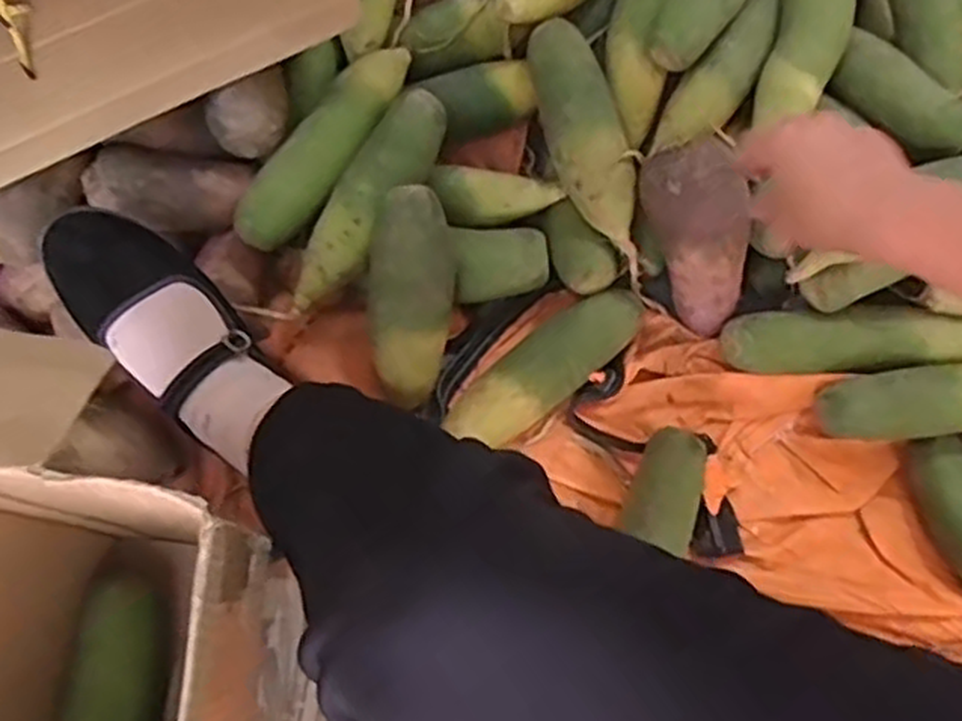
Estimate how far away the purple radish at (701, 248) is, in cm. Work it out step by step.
Opposite edges: (658, 152), (716, 333)
Actual size ≈ 15.4 cm
Size in the image = sqrt((716 - 658)^2 + (333 - 152)^2) = 190 px
Focal length ≈ 840 px
Depth = focal length * actual size / size in the image = 840 * 15.4 / 190 = 68.1 cm
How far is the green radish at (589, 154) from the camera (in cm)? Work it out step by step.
Opposite edges: (543, 22), (638, 288)
Actual size ≈ 23.2 cm
Size in the image = sqrt((638 - 543)^2 + (288 - 22)^2) = 282 px
Depth = focal length * actual size / size in the image = 840 * 23.2 / 282 = 69.1 cm
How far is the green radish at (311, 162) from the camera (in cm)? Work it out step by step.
Opposite edges: (405, 49), (245, 243)
Actual size ≈ 20.5 cm
Size in the image = sqrt((405 - 245)^2 + (243 - 49)^2) = 251 px
Depth = focal length * actual size / size in the image = 840 * 20.5 / 251 = 68.6 cm
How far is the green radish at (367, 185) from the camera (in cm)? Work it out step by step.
Opposite edges: (437, 98), (293, 306)
Actual size ≈ 20.1 cm
Size in the image = sqrt((437 - 293)^2 + (306 - 98)^2) = 253 px
Depth = focal length * actual size / size in the image = 840 * 20.1 / 253 = 66.7 cm
